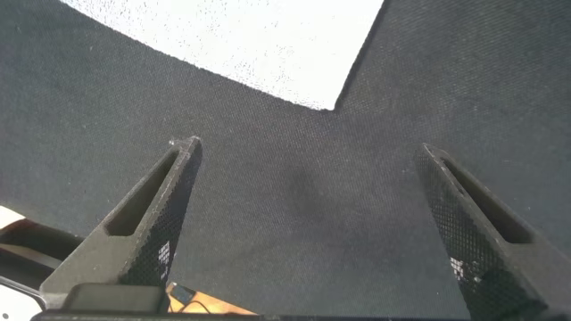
Out of the point at (25, 300) and the point at (487, 54), closest to the camera is the point at (487, 54).
The real-world distance between the point at (25, 300) and the point at (480, 196) is approximately 414 mm.
The camera's distance to the point at (17, 55) comes out to 217 mm.
